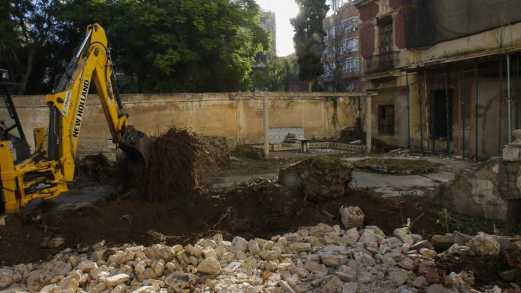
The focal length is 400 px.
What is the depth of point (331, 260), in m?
4.38
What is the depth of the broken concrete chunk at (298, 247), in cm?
480.5
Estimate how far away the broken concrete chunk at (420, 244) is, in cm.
470.7
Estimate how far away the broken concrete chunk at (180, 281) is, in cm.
406.6
